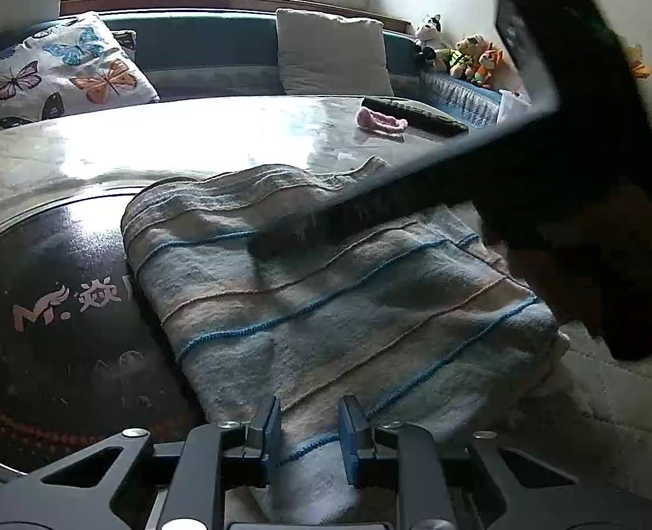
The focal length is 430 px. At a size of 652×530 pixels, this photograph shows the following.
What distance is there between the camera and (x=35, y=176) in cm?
29.8

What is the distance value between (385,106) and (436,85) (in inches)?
73.10

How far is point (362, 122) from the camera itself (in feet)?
1.716

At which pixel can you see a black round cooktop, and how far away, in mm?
(37, 336), 180 mm

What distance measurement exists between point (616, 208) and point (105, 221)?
0.294 meters

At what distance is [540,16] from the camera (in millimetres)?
126

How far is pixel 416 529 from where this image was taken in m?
0.058

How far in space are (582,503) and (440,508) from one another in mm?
27

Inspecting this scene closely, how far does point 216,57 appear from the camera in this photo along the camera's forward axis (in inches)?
66.29

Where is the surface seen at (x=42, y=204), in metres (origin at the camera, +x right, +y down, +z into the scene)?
(-0.212, -0.051, 0.270)

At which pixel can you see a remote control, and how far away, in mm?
(415, 109), 598 mm

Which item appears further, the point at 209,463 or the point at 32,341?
the point at 32,341

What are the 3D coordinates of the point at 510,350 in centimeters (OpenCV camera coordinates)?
(9.3, 4.1, 19.8)

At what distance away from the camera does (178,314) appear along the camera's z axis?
0.607 ft

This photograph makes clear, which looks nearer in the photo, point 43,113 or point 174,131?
point 174,131

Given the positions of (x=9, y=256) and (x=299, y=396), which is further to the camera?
(x=9, y=256)

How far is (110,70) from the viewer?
47.63 inches

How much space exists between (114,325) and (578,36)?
0.797 ft

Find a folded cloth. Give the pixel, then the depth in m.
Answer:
(336,302), 0.207 m

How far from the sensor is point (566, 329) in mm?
262
